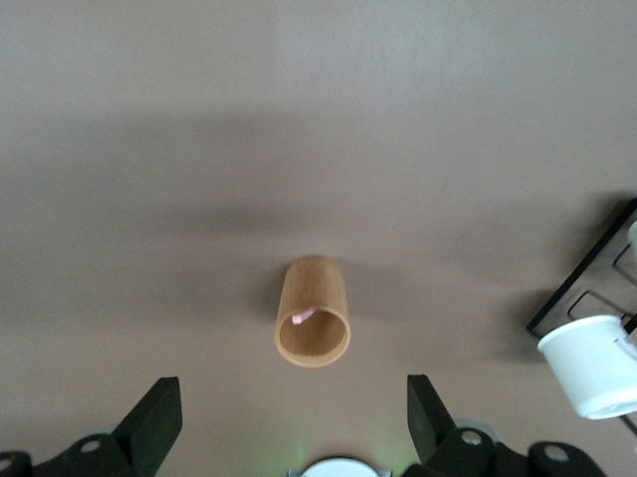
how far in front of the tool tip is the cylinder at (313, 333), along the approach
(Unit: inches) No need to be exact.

approximately 12 inches

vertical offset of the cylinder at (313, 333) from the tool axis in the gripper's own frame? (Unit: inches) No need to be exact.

4 inches down

